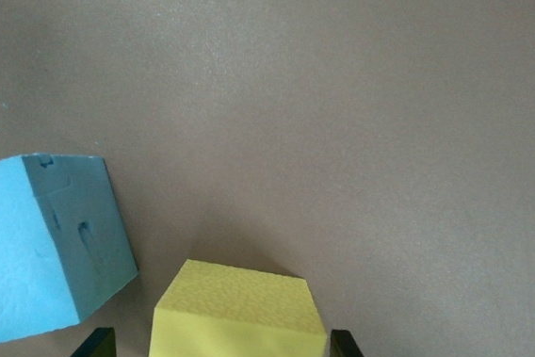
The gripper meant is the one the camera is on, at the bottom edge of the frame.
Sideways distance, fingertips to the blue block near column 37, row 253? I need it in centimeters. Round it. Close to 6 cm to the left.
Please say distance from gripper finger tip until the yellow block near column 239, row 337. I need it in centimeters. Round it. I'd put it at 5 cm.
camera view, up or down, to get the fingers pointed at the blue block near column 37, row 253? Move the hand up.
